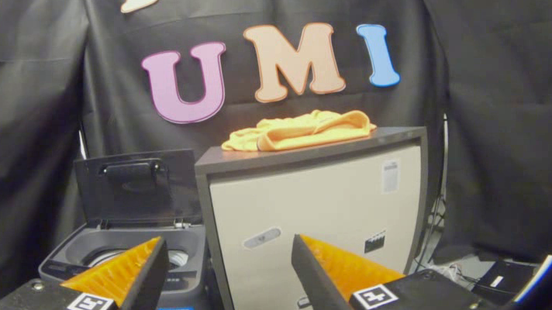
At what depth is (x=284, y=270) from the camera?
35.0 centimetres

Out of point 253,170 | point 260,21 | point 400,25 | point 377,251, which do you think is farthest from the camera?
point 400,25

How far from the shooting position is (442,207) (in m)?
1.09

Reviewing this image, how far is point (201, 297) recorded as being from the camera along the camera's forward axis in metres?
0.35

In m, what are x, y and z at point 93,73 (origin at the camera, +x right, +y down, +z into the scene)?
(-0.619, -0.319, 0.664)

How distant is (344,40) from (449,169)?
0.79 m

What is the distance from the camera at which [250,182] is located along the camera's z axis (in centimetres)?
31.7

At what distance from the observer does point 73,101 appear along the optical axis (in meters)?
0.61

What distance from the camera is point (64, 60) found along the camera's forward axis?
1.808 ft

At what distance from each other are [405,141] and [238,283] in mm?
346

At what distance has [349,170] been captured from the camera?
0.34 m

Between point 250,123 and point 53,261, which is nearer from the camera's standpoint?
point 53,261

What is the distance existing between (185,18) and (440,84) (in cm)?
106.4

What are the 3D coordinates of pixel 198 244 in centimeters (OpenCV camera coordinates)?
(-15.6, 22.3, 49.4)

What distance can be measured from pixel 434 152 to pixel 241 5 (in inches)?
40.60

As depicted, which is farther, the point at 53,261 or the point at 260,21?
the point at 260,21

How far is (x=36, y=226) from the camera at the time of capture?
44.1 cm
